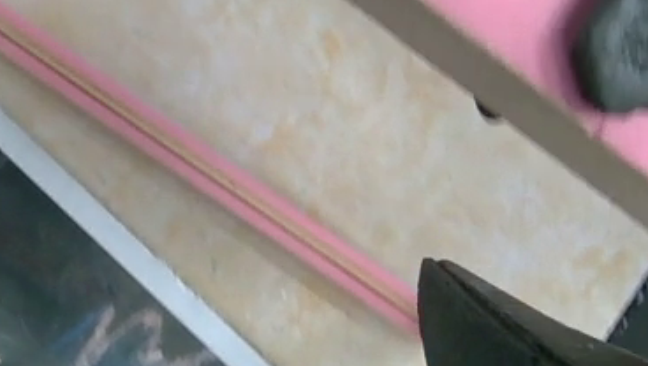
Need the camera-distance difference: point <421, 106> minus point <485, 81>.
40.2 cm
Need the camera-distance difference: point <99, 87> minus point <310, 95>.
-6.4 cm
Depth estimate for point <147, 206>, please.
42.0 cm
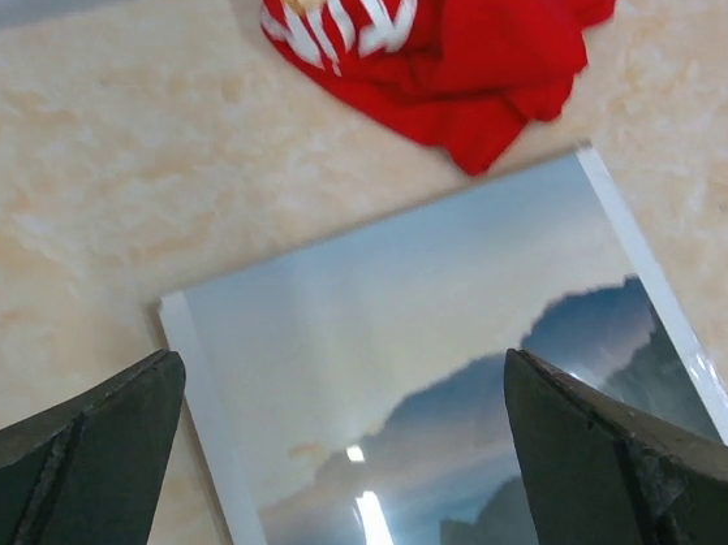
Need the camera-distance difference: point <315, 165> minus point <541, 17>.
6.2 cm
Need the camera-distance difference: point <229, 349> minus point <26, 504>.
25.6 cm
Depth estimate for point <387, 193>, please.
36.3 cm
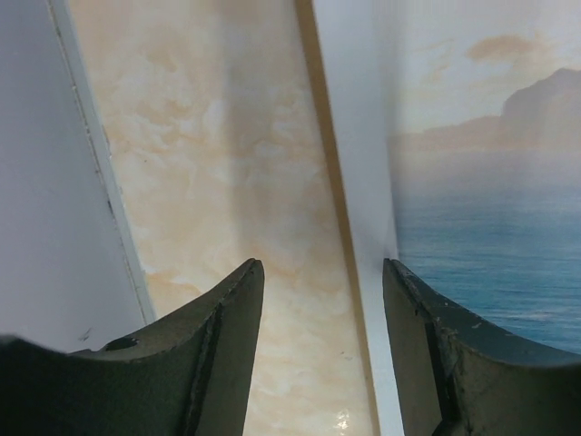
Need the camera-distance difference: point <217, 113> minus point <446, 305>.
5.5 cm
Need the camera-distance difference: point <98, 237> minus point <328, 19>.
13.2 cm
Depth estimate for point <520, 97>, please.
11.1 cm
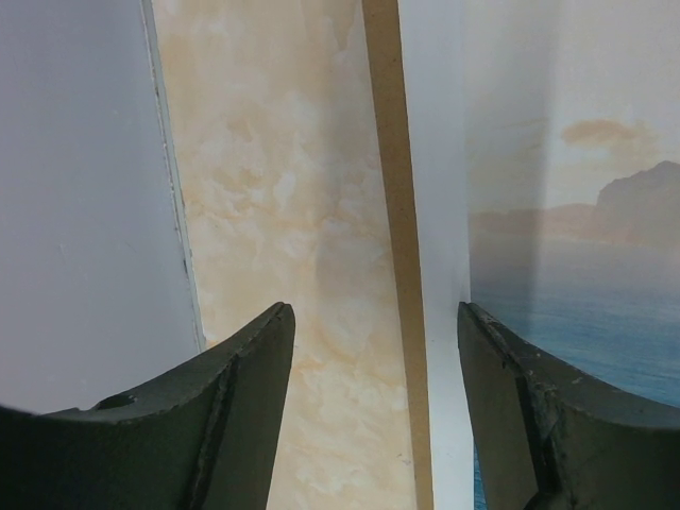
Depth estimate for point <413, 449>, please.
18.2 cm
